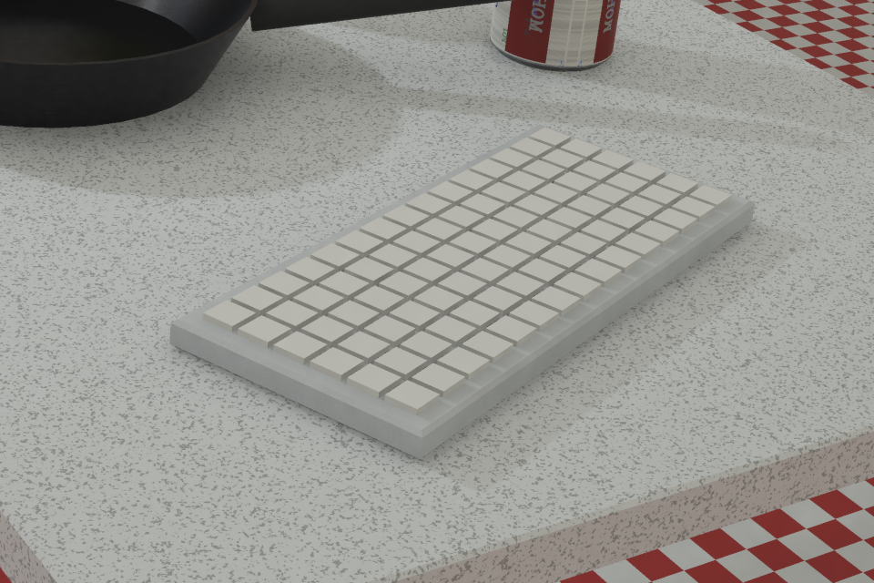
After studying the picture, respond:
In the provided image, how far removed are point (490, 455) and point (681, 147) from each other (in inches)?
13.70

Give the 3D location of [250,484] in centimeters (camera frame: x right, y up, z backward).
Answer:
(-7.2, -7.4, -79.8)

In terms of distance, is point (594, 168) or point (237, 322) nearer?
point (237, 322)

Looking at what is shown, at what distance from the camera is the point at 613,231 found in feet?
3.246

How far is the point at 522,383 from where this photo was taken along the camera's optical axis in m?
0.881

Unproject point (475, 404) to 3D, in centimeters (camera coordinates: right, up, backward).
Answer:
(1.6, -4.7, -84.9)

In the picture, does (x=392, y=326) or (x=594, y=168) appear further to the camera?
(x=594, y=168)

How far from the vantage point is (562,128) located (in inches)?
44.69

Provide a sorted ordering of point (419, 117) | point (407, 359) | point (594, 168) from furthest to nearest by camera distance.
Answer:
point (419, 117)
point (594, 168)
point (407, 359)

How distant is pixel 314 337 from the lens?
2.861 ft

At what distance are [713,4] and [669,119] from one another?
9.150 ft

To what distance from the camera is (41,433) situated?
0.814 metres

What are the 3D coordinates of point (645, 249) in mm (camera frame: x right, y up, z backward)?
(98, 20, -977)

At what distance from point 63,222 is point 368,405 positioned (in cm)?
21.9

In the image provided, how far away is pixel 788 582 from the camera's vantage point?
7.412ft

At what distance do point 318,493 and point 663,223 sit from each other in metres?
0.283

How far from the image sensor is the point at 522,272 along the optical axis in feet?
3.096

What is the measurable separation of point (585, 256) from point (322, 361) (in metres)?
0.167

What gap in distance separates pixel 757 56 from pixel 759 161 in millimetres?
160

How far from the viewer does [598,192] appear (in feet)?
3.369

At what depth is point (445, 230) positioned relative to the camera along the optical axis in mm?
971

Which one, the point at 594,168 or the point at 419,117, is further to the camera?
the point at 419,117

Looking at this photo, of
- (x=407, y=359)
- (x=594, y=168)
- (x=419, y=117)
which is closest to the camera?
(x=407, y=359)
